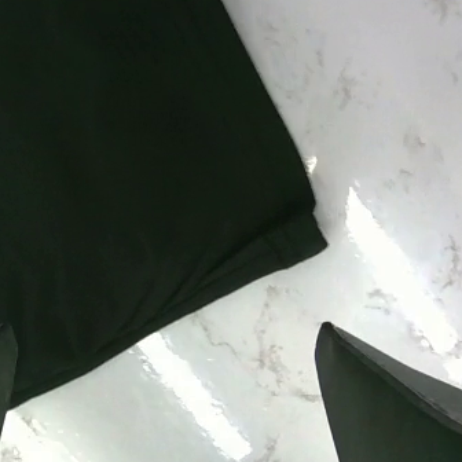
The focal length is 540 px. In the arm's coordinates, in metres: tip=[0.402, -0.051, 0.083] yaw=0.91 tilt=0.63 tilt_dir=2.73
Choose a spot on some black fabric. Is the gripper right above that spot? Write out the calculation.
Black fabric: at (25, 131)
Going straight down, the gripper lands at: (194, 278)
Gap right in the picture ≈ -0.065 m
Gap up in the picture ≈ 0.056 m
Picture right, in the arm's axes = (cos(yaw), sin(yaw)) = (cos(0.91), sin(0.91)) = (0.614, 0.790)
Picture up, in the arm's axes = (-sin(yaw), cos(yaw)) = (-0.790, 0.614)
Move = gap right × picture right + gap up × picture up = -0.065 × (0.614, 0.790) + 0.056 × (-0.790, 0.614) = (-0.084, -0.017) m
Goal = tip + move = (0.402, -0.051) + (-0.084, -0.017) = (0.318, -0.068) m
Length of the move = √((-0.084)² + (-0.017)²) = 0.086 m
Lined up (within 0.02 m)? 0.086 ≥ 0.02, so no
